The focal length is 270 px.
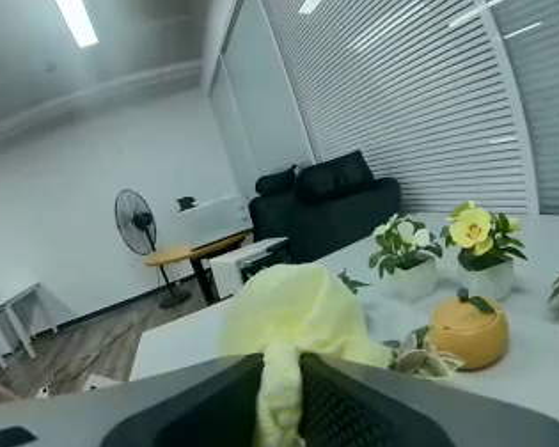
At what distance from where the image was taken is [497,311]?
0.25 m

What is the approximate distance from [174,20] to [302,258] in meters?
3.05

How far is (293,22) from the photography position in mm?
1236

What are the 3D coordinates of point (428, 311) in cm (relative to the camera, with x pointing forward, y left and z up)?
(38.7, -24.0, -14.2)

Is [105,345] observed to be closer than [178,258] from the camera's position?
No

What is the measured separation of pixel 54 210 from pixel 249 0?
11.129 ft

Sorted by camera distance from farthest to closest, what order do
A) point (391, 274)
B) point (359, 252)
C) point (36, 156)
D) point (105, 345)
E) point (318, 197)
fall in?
point (36, 156), point (105, 345), point (318, 197), point (359, 252), point (391, 274)

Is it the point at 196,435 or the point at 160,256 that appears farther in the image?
the point at 160,256

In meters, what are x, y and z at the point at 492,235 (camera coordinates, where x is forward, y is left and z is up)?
(0.304, -0.286, -0.016)

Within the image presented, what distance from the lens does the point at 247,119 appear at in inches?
95.02

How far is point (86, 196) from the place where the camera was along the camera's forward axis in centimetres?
309.3

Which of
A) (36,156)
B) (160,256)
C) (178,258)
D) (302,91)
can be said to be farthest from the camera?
(36,156)

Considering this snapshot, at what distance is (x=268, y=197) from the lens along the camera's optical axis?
178.8 centimetres

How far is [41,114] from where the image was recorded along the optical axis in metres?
2.65

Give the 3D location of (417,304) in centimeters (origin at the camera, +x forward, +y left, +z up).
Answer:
(41.7, -23.6, -13.8)

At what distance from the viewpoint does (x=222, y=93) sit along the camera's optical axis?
2.88m

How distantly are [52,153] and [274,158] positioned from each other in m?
3.11

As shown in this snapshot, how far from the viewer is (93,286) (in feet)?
10.32

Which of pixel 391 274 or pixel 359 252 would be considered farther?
pixel 359 252

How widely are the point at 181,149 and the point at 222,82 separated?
1167 millimetres

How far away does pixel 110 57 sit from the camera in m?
2.62

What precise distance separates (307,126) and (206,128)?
8.280 feet

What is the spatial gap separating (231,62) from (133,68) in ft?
5.39
